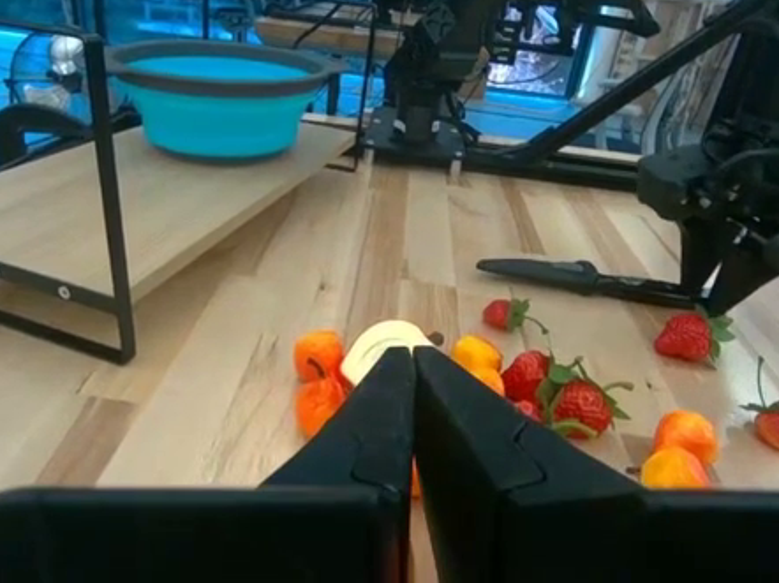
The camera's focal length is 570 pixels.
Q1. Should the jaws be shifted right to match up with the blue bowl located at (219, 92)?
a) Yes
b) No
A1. b) No

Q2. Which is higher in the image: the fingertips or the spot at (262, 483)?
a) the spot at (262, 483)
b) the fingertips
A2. b) the fingertips

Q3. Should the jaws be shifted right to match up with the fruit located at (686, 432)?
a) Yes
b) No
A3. a) Yes

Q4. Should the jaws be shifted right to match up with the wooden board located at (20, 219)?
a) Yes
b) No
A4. b) No

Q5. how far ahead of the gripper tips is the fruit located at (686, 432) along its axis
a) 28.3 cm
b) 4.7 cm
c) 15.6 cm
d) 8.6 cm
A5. c) 15.6 cm

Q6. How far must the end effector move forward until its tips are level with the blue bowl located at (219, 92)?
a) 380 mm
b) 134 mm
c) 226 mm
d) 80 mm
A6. a) 380 mm

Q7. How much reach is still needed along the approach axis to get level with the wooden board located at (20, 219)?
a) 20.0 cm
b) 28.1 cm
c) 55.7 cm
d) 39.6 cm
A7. b) 28.1 cm

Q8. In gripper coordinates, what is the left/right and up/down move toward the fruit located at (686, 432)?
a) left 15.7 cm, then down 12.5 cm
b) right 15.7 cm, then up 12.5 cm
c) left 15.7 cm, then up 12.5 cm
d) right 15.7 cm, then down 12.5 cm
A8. d) right 15.7 cm, then down 12.5 cm

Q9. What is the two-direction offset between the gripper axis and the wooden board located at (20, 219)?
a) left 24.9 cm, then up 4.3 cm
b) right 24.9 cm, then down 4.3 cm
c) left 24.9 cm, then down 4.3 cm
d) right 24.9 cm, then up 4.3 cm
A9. c) left 24.9 cm, then down 4.3 cm

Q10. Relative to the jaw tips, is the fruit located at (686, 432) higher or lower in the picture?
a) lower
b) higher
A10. a) lower

